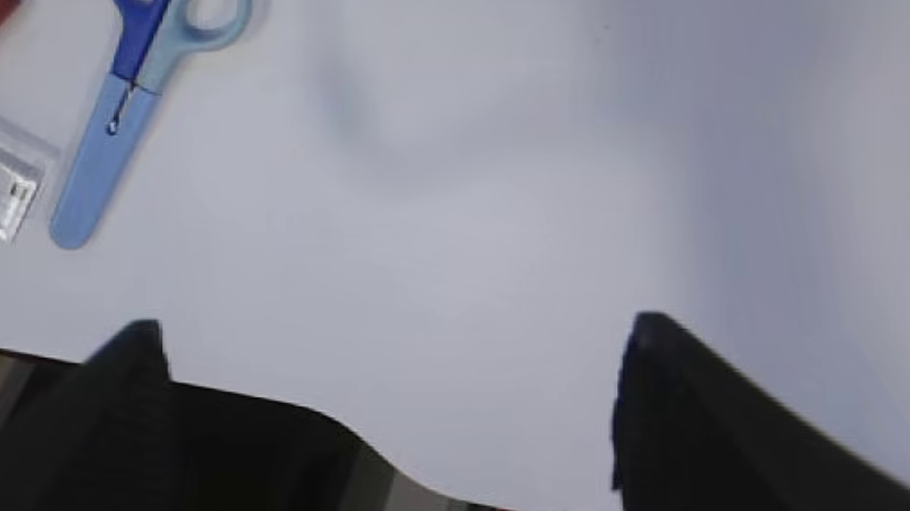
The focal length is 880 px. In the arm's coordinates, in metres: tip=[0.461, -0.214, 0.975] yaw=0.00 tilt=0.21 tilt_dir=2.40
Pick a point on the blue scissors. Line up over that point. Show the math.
Blue scissors: pixel (159, 35)
Going straight down, the gripper lands at: (463, 81)
Offset right in the image ≈ -0.101 m
Offset up in the image ≈ 0.014 m
Image right, in the arm's axes = (cos(yaw), sin(yaw)) = (cos(0.00), sin(0.00)) = (1.000, 0.000)
Image up, in the arm's axes = (-sin(yaw), cos(yaw)) = (0.000, 1.000)
Move = offset right · image right + offset up · image up = -0.101 · (1.000, 0.000) + 0.014 · (0.000, 1.000) = (-0.101, 0.014) m
Goal = tip + move = (0.461, -0.214) + (-0.101, 0.014) = (0.360, -0.200) m
Distance to move = √((-0.101)² + 0.014²) = 0.102 m
Lined up before moving (within 0.02 m)? 0.102 ≥ 0.02, so no
